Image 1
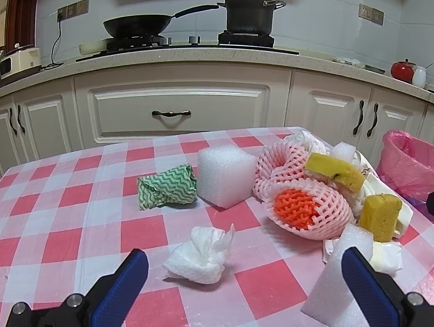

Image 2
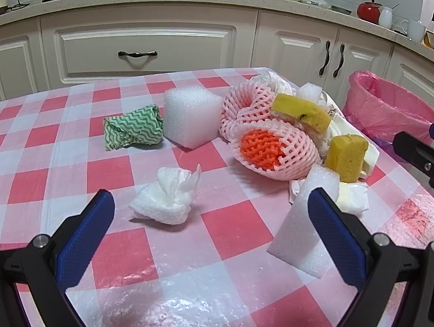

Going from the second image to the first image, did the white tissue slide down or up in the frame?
Down.

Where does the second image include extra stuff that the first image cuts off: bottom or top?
Bottom.

